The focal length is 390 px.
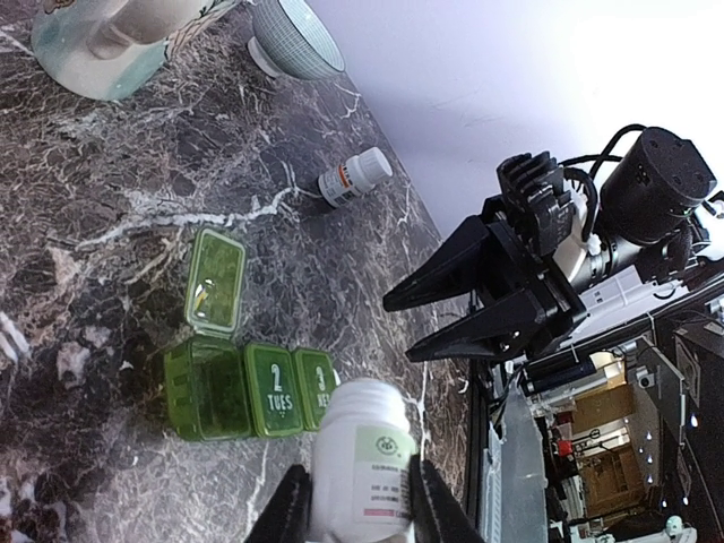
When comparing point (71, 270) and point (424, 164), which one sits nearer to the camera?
point (71, 270)

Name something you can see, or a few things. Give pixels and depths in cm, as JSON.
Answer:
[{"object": "bottle", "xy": [362, 454], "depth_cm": 8.4}, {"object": "organizer", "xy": [243, 389], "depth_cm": 14.6}]

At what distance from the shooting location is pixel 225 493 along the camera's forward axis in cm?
13.8

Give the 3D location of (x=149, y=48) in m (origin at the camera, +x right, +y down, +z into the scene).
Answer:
(-0.088, -0.098, 0.134)

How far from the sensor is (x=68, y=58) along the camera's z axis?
0.120 metres

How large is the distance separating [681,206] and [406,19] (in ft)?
1.982

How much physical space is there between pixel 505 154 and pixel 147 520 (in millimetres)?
728

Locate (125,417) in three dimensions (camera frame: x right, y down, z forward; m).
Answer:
(-0.082, 0.052, 0.117)

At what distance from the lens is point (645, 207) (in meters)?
0.185

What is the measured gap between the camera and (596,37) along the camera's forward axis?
0.513 meters

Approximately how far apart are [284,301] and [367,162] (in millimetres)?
144

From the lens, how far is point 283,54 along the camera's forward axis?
0.289 m

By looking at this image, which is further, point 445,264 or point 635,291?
point 635,291

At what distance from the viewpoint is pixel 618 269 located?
0.238 meters

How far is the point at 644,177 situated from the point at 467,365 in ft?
1.287

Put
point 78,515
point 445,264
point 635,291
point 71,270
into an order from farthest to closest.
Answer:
1. point 635,291
2. point 445,264
3. point 71,270
4. point 78,515

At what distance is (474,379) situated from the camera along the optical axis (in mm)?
514

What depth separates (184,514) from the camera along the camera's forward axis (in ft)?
0.387
